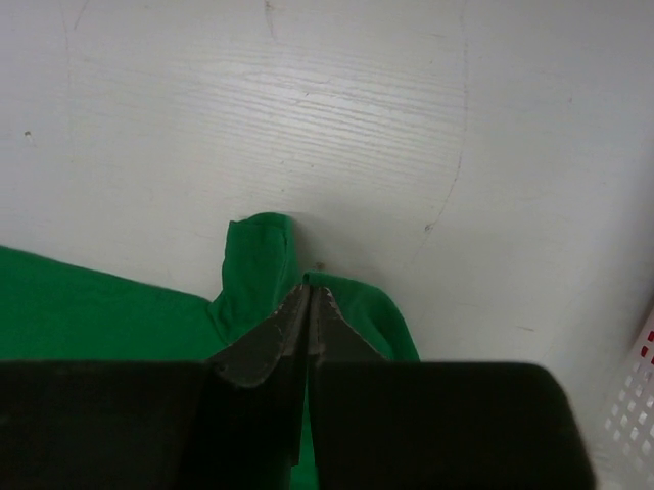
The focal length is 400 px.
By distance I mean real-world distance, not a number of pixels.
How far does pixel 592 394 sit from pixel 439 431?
0.311 metres

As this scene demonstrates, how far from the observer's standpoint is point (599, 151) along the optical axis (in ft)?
0.799

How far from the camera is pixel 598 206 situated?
0.250 metres

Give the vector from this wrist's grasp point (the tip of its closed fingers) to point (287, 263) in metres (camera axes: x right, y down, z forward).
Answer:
(-0.018, -0.009, 0.101)

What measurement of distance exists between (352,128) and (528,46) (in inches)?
4.49

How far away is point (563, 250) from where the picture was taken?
256 mm

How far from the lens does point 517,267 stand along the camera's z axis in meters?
0.259

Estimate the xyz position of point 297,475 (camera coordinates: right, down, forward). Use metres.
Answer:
(-0.006, 0.048, 0.085)

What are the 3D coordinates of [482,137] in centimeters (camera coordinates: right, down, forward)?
(9.5, -7.0, 24.5)

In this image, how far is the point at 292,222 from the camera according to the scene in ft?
0.848

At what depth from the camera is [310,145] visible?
0.249 meters

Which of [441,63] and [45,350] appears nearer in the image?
[441,63]

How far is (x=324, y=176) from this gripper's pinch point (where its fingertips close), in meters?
0.121

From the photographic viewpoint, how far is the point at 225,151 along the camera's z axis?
0.827 ft

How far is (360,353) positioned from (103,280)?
0.245 metres

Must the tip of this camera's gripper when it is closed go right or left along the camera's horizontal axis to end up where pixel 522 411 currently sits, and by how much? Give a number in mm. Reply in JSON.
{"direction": "right", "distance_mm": 22}

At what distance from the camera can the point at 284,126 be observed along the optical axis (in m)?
0.248

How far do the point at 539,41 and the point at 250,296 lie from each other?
234 mm

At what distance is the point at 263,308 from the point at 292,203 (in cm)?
7.1

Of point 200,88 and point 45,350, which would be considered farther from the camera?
point 45,350

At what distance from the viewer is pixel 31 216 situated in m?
0.265

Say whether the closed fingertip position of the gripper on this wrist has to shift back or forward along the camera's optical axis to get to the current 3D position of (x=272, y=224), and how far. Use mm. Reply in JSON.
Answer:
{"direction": "forward", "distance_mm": 103}

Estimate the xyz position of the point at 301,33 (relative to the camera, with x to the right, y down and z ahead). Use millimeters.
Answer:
(-15, -130, 237)

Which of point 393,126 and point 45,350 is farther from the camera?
point 45,350

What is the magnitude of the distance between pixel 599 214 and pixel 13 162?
14.91 inches
